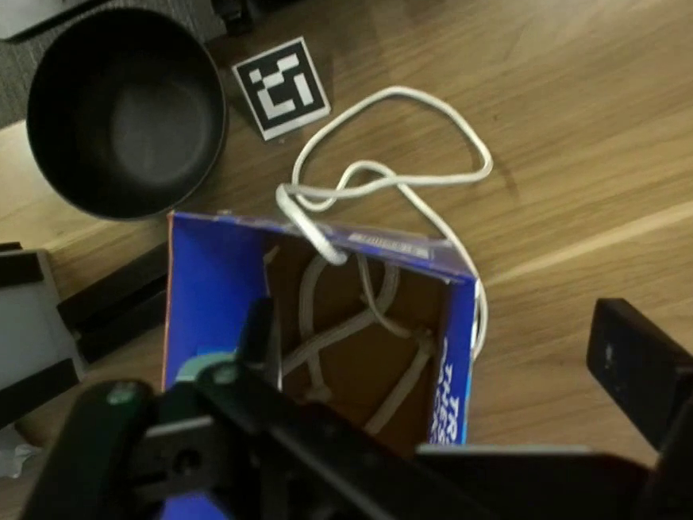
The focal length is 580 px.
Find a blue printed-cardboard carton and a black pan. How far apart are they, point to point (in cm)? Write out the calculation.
Blue printed-cardboard carton: at (241, 256), depth ≈ 35.1 cm
Black pan: at (125, 96), depth ≈ 53.5 cm
Gap in the image plane ≈ 19.5 cm
Depth gap = 53.5 - 35.1 = 18.4 cm
Distance = √(gap in the image plane² + depth gap²) = √(19.5² + 18.4²) = 26.8 cm
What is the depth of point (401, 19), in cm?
51.1
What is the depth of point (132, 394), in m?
0.106
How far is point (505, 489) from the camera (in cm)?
8.7
